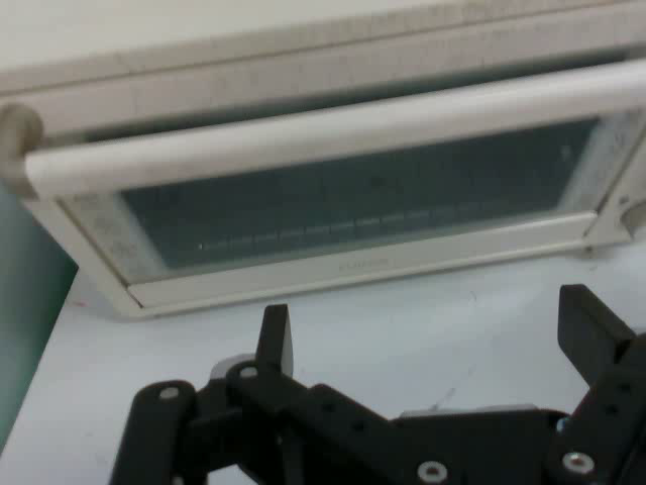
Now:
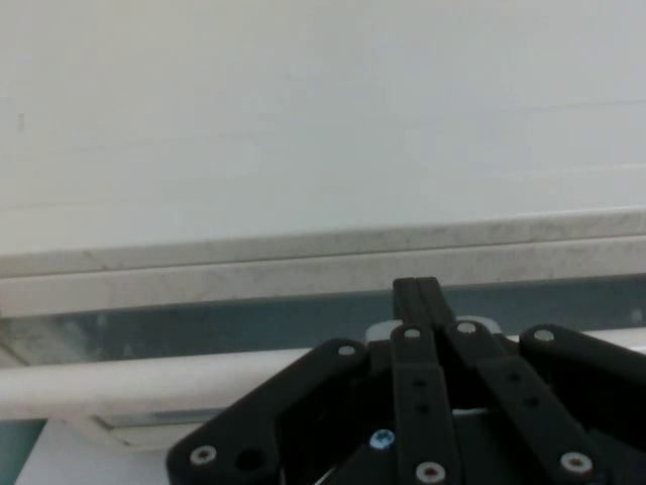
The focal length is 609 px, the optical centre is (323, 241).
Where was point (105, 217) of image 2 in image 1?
[128, 29]
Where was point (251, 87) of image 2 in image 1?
out of view
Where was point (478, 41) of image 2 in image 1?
out of view
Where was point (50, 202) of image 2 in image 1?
[81, 23]
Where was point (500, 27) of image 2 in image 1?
out of view
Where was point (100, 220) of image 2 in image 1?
[124, 31]
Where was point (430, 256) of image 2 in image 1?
[388, 45]
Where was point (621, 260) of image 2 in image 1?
[534, 41]
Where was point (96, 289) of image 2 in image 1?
[123, 97]
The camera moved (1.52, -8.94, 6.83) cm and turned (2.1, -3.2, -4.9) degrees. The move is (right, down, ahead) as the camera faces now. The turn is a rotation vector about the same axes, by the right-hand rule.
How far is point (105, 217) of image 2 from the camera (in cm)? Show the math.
Match in image 1: (128, 29)
Lens distortion: small
Corrected for the turn = (128, 29) rotated by (-2.1, 3.2, 4.9) degrees = (184, 43)
Shift in y = 43 − 217 = -174 px
Pixels from centre = 43 − 241 = -198 px
Depth = (focal length × move down − pixels from centre × move ahead) ÷ shift = (609 × (-8.94) − (-198) × 6.83) ÷ (-174) = (-5444.46 − (-1352.34)) ÷ (-174) = -4092.12 ÷ (-174) = 23.5 cm
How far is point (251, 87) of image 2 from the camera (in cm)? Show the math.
Match in image 1: out of view, so can't triangulate
Depth ≈ 27.1 cm
